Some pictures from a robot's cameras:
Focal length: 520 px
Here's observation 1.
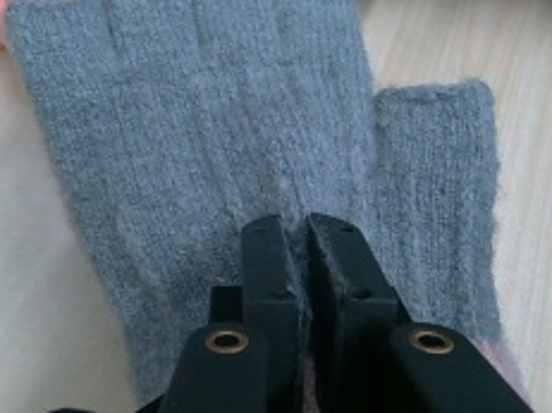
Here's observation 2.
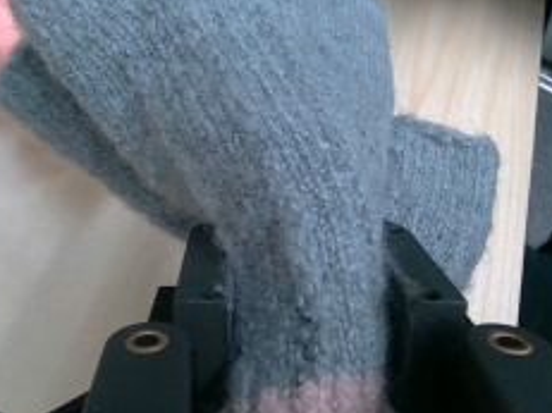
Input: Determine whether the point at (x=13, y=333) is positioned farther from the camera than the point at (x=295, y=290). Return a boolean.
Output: True
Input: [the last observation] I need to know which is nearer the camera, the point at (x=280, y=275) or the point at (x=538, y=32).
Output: The point at (x=280, y=275).
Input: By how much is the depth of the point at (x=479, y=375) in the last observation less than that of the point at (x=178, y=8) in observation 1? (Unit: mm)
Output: 61 mm.
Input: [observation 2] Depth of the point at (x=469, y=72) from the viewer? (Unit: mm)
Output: 281 mm.
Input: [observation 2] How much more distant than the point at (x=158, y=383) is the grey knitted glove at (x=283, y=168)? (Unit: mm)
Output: 25 mm.
